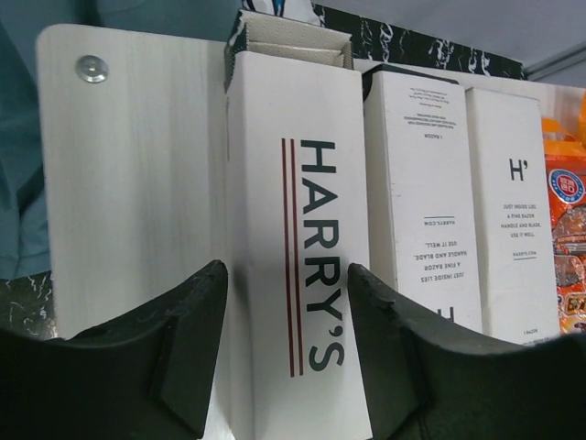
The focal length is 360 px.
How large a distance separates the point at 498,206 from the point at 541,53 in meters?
0.80

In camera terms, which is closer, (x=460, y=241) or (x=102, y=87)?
(x=102, y=87)

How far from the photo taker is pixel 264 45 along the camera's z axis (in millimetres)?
154

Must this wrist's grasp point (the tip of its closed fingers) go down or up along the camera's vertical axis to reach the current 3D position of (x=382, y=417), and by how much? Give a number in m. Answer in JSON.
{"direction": "down", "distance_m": 0.033}

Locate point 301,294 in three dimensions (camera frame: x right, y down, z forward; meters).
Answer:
(0.003, 0.028, 0.143)

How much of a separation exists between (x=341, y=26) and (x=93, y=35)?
1.837 ft

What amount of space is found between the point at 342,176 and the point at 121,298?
0.11 meters

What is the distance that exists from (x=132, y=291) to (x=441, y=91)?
0.17 m

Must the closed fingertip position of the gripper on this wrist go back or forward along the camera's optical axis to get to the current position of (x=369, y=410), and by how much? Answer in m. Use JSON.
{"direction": "back", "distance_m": 0.039}

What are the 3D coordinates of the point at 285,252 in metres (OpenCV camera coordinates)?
(-0.004, 0.011, 0.141)

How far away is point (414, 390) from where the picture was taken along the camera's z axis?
7.3 cm

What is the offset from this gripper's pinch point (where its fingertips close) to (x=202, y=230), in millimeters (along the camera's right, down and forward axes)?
(-40, -16, 14)

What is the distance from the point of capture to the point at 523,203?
0.20 meters

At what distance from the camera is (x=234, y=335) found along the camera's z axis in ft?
0.50

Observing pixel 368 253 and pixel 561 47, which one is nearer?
pixel 368 253

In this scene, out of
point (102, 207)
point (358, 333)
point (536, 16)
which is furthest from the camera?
point (536, 16)

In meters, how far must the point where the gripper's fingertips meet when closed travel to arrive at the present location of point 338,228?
0.03

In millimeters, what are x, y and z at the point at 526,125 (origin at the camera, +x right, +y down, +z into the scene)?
(133, -56, 202)

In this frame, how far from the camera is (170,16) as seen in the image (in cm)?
21.4

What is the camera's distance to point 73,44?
147 millimetres

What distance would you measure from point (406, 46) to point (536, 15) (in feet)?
0.74

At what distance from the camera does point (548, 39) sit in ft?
2.33

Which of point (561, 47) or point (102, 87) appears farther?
point (561, 47)

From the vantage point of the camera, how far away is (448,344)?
2.58 inches

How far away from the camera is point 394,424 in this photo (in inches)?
3.39

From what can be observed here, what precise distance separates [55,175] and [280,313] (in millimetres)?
106

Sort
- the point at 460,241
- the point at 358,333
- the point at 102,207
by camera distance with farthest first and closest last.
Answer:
the point at 460,241 > the point at 102,207 > the point at 358,333
